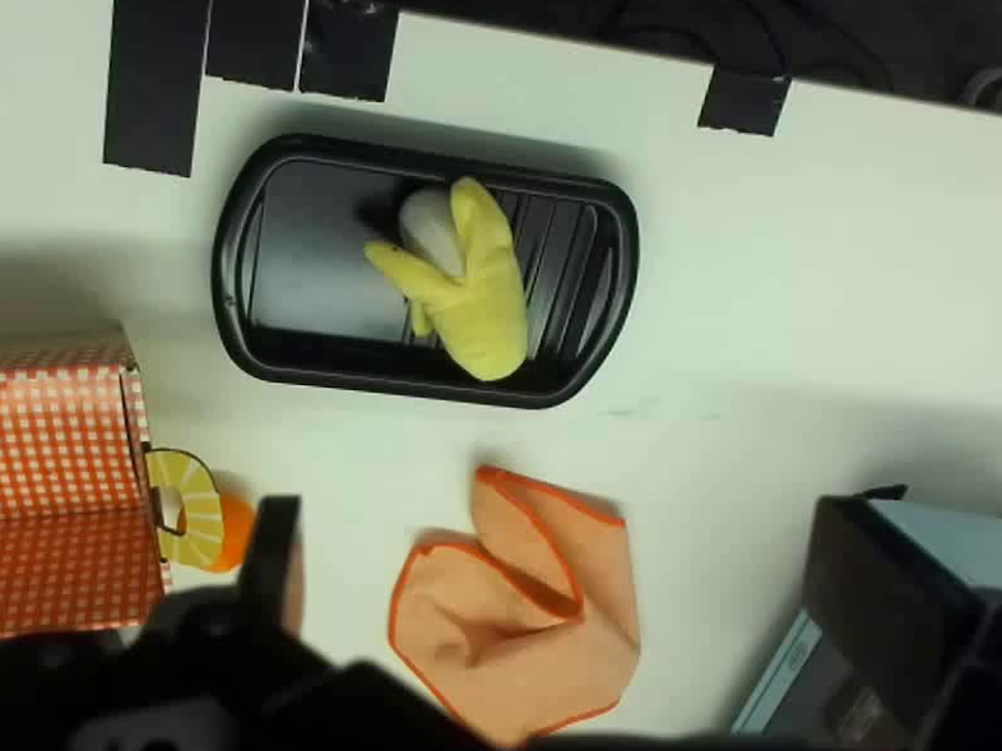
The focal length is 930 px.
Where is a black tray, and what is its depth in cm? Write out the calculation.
Position in the image: (309, 306)
Edge pixels: (216, 250), (632, 294)
Size in the image = √((632 − 216)² + (294 − 250)²) = 418 px
Actual size ≈ 25.5 cm
Depth = focal length × actual size ÷ size in the image = 930 × 25.5 ÷ 418 = 56.7 cm
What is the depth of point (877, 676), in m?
0.137
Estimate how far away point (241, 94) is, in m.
0.523
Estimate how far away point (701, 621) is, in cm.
76.3
